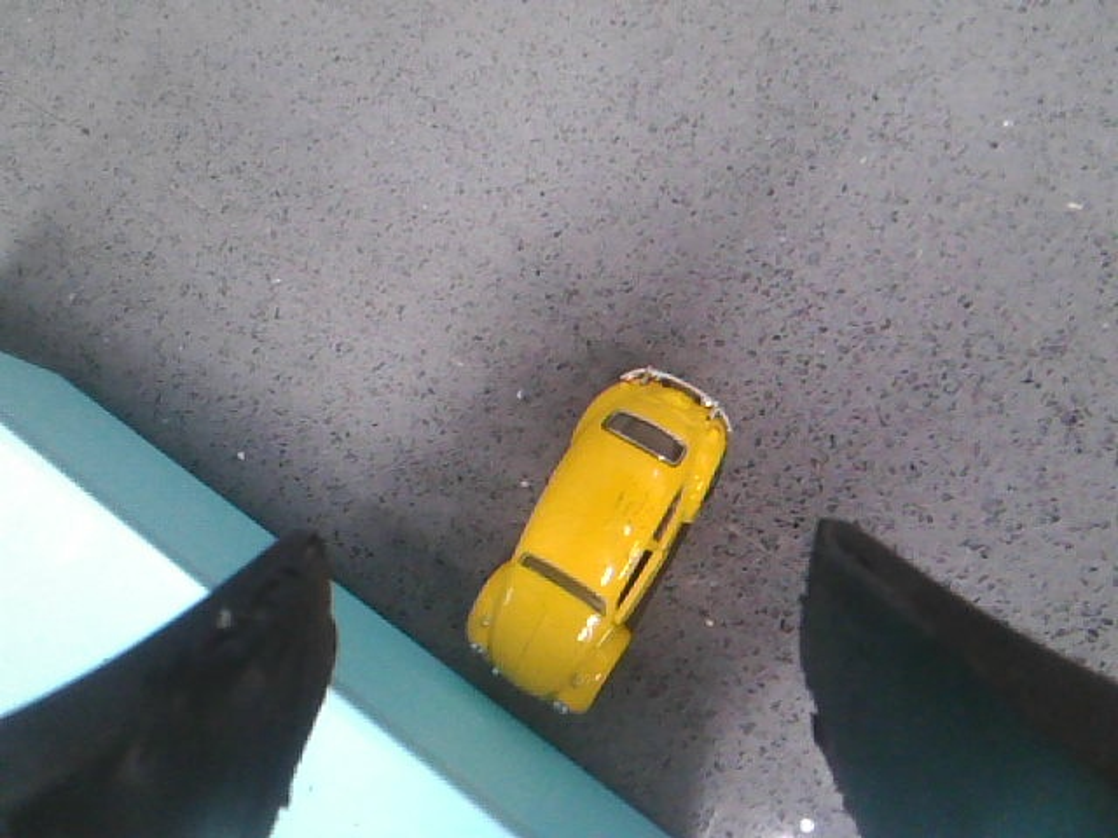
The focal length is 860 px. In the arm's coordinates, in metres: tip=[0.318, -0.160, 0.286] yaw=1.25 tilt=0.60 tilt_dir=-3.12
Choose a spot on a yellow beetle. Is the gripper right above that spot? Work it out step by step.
Yellow beetle: pixel (552, 611)
Where the gripper would land: (656, 594)
Offset right in the image ~ -0.029 m
Offset up in the image ~ -0.005 m
Image right, in the arm's axes = (cos(yaw), sin(yaw)) = (cos(1.25), sin(1.25)) = (0.315, 0.949)
Image up, in the arm's axes = (-sin(yaw), cos(yaw)) = (-0.949, 0.315)
Move = offset right * image right + offset up * image up = -0.029 * (0.315, 0.949) + (-0.005) * (-0.949, 0.315) = (-0.004, -0.029) m
Goal = tip + move = (0.318, -0.160) + (-0.004, -0.029) = (0.314, -0.189) m
Length of the move = sqrt((-0.004)**2 + (-0.029)**2) = 0.029 m
Lined up (within 0.02 m)? 0.029 >= 0.02, so no
